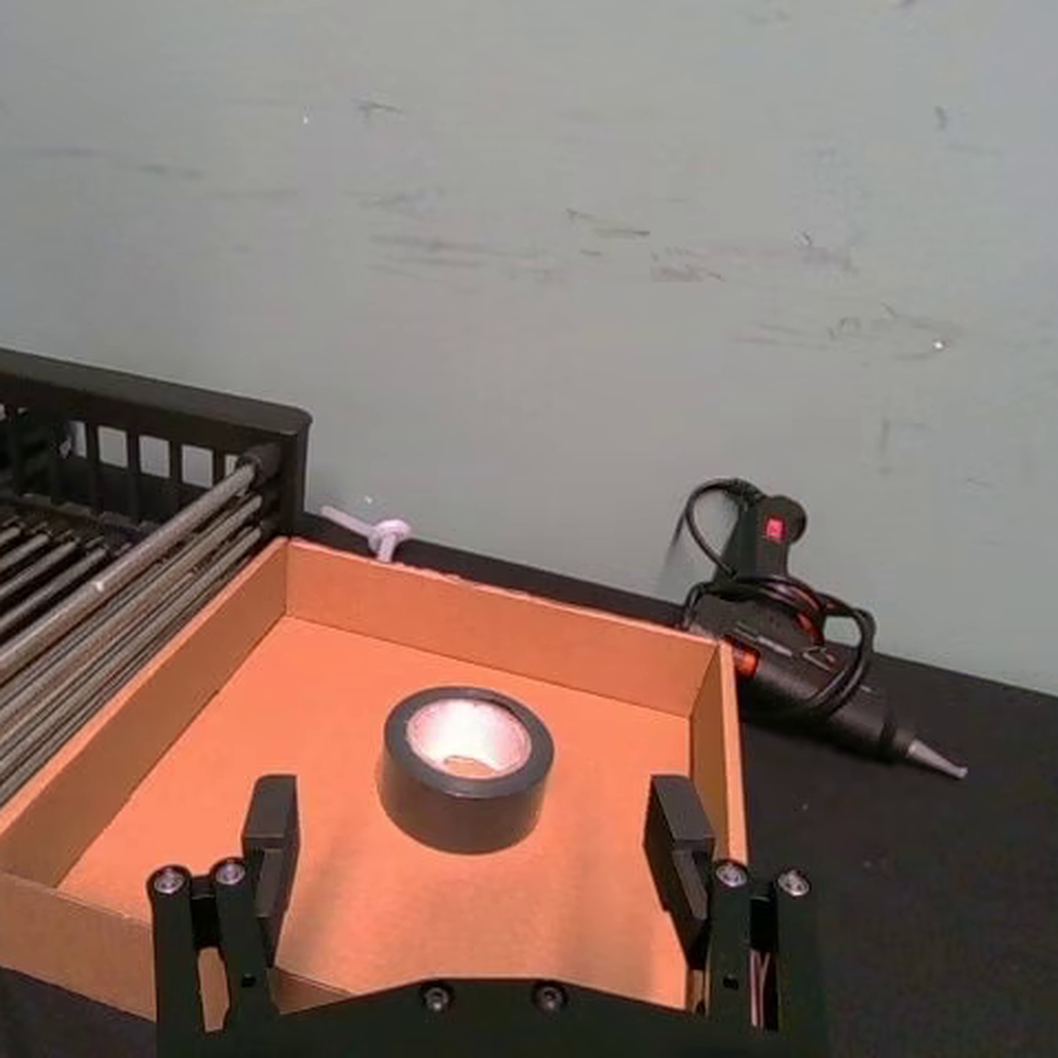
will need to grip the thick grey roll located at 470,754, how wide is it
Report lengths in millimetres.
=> 55 millimetres
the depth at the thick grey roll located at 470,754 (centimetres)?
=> 32.7 centimetres
